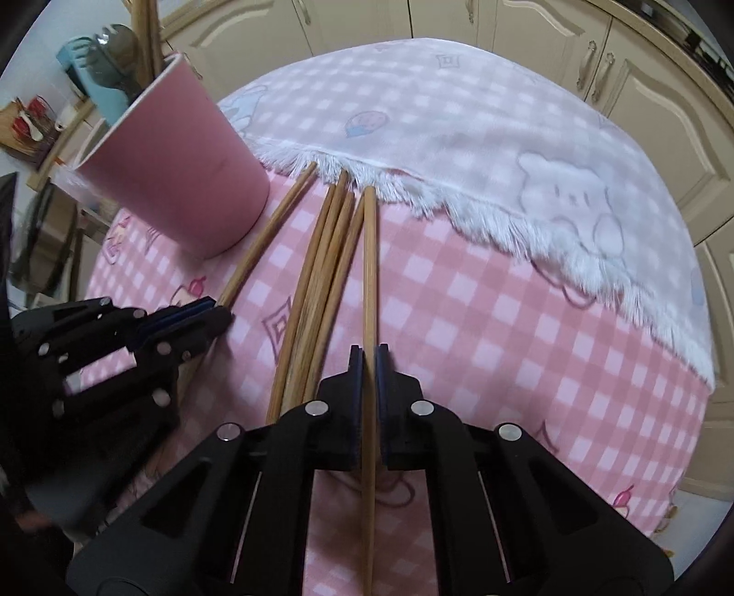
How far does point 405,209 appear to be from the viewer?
0.15 m

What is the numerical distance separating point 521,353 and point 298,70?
30.7 centimetres

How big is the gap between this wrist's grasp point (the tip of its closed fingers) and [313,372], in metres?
0.03

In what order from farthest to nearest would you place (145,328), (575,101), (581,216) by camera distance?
(575,101) → (581,216) → (145,328)

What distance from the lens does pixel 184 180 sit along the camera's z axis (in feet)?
0.36

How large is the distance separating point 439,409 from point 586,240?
12.6 centimetres

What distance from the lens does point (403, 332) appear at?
131mm

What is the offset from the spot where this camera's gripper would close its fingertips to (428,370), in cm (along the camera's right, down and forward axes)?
(2.6, 0.4, -0.5)

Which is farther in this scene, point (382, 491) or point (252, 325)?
point (252, 325)

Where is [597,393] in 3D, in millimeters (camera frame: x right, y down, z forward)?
(117, 57, 101)

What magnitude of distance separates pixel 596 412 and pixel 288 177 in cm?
23.0

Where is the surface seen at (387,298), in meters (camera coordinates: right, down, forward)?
(0.009, 0.008, 0.138)

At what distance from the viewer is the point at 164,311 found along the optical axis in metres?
0.12

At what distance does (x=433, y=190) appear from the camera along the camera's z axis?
0.479 feet

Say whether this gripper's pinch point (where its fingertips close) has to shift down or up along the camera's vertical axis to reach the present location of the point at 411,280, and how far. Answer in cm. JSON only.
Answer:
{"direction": "up", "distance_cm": 3.7}

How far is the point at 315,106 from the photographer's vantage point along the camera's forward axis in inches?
7.61

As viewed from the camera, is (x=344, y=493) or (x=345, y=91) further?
(x=345, y=91)

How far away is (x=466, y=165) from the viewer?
151 mm

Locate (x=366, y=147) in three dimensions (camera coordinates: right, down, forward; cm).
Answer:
(-0.2, -8.6, 16.6)

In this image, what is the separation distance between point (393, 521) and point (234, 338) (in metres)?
0.13

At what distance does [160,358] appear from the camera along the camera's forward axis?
96mm

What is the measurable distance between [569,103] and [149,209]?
1.003ft

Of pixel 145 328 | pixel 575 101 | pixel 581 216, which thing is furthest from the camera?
pixel 575 101

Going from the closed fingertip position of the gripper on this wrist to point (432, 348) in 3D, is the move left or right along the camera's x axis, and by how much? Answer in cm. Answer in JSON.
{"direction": "right", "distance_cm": 2.8}

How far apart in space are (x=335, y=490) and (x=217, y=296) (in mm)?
129

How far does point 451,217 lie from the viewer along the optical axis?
0.14 metres
